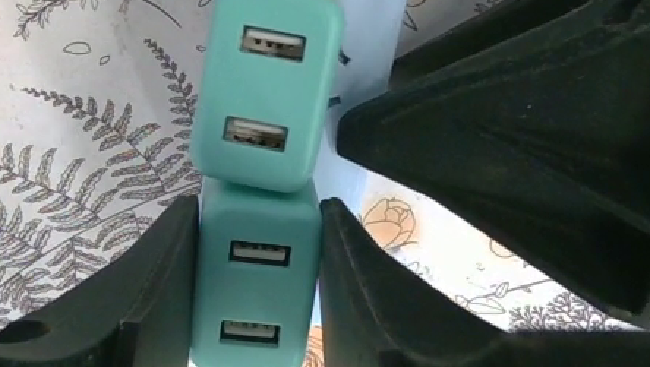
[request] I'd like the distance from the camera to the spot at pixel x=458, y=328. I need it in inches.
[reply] Its depth is about 3.1 in.
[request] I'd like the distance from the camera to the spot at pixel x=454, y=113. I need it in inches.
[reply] Its depth is about 5.5 in.
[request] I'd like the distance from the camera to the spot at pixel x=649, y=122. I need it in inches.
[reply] Its depth is about 4.8 in.
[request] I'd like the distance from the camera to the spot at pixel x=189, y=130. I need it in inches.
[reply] Its depth is about 7.7 in.
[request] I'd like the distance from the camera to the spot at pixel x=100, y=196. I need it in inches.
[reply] Its depth is about 8.0 in.
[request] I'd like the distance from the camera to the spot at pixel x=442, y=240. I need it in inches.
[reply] Its depth is about 8.2 in.
